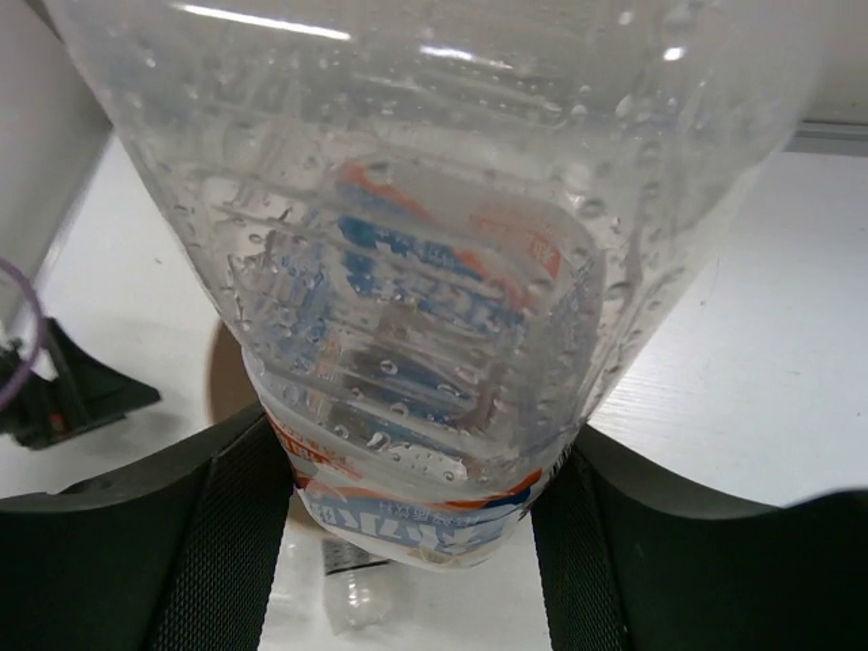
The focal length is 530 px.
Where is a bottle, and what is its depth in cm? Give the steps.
Location: (366, 593)
Edge pixels: (323, 586), (405, 584)
Size in the image = sqrt((405 - 323)**2 + (586 - 584)**2) = 82 px
Physical size ~ 7.3 cm
Distance from the camera = focal length * physical size / size in the image = 530 * 7.3 / 82 = 47.2 cm
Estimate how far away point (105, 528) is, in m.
0.062
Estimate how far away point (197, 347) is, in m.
0.588
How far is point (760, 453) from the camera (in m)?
0.454
